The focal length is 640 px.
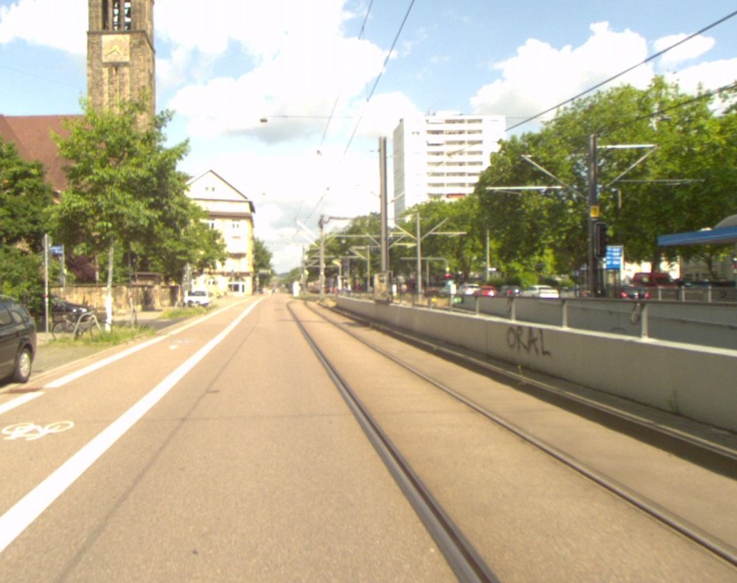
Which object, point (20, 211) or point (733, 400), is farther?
point (20, 211)

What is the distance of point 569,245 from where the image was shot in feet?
249

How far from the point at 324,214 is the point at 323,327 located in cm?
3002

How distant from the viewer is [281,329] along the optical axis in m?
24.0

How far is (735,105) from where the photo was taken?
69539 millimetres

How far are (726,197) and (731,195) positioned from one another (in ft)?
4.34

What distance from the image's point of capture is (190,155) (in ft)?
66.6

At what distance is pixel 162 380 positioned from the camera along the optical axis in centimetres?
1134

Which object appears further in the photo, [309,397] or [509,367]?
[509,367]

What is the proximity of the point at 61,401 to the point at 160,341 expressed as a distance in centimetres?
1067

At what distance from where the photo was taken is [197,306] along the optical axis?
38584 mm

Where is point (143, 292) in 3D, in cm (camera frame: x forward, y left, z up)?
(3979, 1503, -10)

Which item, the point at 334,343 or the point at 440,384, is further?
the point at 334,343

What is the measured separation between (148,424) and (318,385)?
3.64 meters

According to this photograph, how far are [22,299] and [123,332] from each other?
528 cm

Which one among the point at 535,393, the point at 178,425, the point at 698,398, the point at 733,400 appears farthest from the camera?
the point at 535,393

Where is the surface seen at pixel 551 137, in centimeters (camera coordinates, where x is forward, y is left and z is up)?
(6631, -1716, 1512)

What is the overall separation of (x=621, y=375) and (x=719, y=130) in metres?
65.3

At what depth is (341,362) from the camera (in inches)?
551

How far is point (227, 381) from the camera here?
11294 millimetres

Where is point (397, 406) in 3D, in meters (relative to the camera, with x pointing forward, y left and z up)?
(8.97, -0.30, -1.59)

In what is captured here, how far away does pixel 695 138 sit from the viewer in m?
67.8

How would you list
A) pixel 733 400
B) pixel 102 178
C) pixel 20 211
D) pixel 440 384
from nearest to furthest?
pixel 733 400 < pixel 440 384 < pixel 102 178 < pixel 20 211
